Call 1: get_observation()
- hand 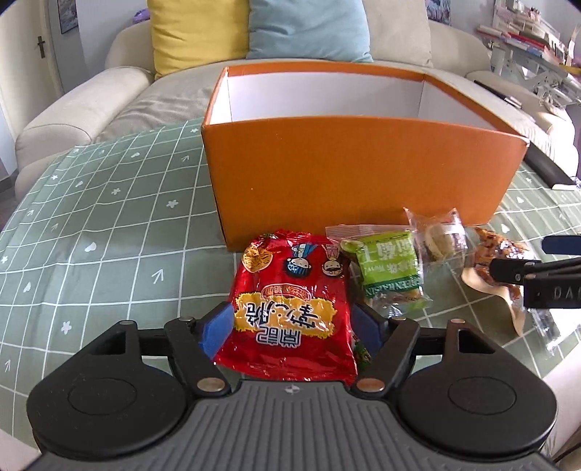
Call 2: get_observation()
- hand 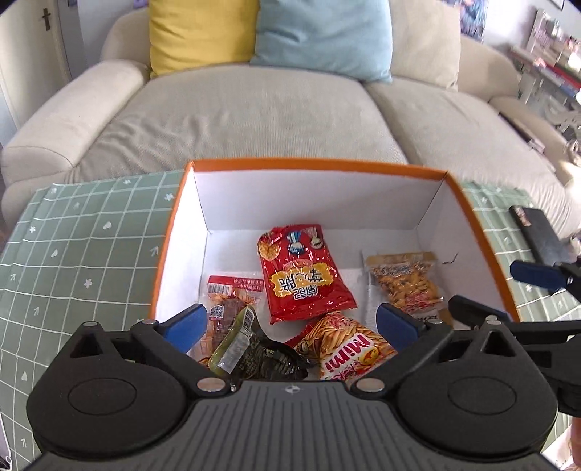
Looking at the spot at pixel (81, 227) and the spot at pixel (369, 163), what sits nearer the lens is the spot at pixel (369, 163).
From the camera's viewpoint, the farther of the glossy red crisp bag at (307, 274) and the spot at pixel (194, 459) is the glossy red crisp bag at (307, 274).
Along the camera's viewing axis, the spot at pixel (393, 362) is 2.7 inches out.
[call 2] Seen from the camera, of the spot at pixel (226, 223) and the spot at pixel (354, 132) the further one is the spot at pixel (354, 132).
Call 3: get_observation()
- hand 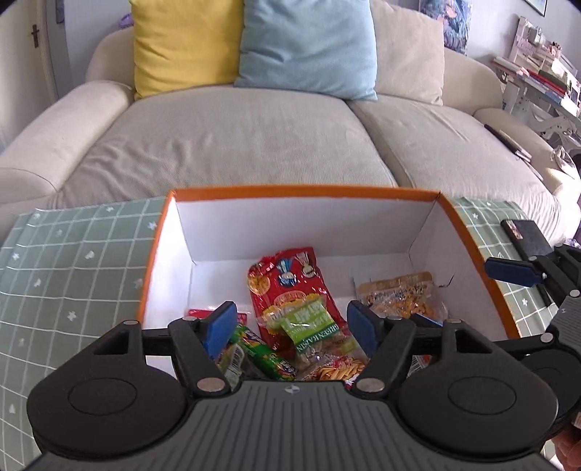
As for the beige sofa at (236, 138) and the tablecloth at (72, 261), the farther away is the beige sofa.
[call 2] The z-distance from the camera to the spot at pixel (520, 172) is 21.1 inches.
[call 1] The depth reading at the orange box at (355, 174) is 7.3 inches.
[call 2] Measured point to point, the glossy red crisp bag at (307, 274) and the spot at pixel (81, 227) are 13.9 inches apart.
